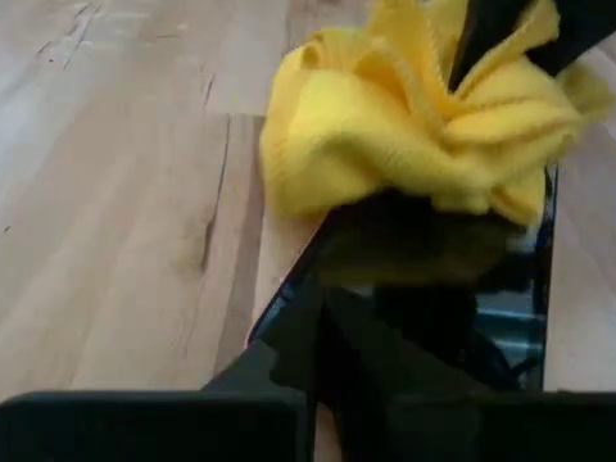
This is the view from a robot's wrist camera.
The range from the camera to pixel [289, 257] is 0.16 m.
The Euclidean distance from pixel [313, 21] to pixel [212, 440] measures 0.33 m.
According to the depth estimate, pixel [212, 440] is 0.03 m from the camera.
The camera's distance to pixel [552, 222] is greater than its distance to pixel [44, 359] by 0.06 m.
